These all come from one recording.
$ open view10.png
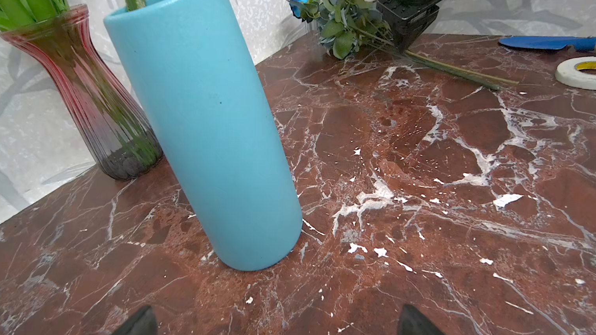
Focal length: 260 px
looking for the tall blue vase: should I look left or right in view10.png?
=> left
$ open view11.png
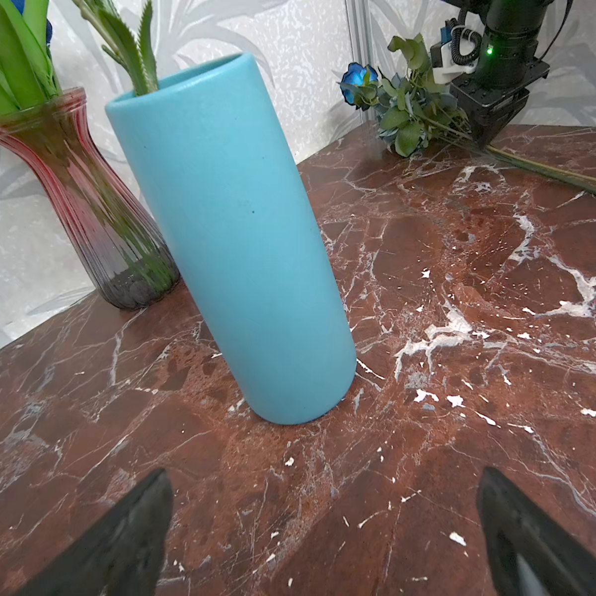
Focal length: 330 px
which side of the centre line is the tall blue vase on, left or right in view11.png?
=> left
